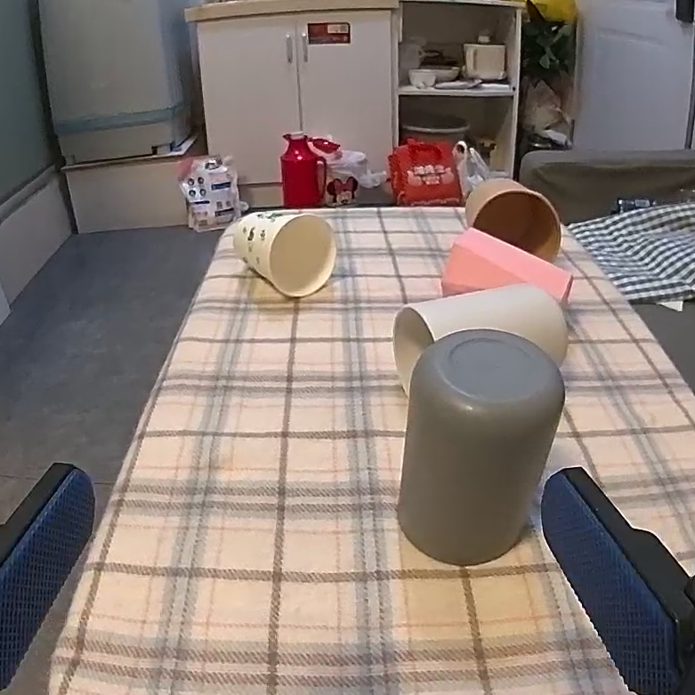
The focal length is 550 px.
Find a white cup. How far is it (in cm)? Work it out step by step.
Position in the image: (289, 249)
Edges: (283, 292), (285, 212)
Apparent span = sqrt((285 - 283)^2 + (292 - 212)^2) = 80 px
Real span ≈ 6.9 cm
Depth = focal length * real span / apparent span = 550 * 6.9 / 80 = 47.4 cm
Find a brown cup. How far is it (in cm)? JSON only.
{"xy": [502, 209], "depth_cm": 49.9}
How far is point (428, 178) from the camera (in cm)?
186.2
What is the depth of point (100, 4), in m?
1.564
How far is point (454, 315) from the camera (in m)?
0.318
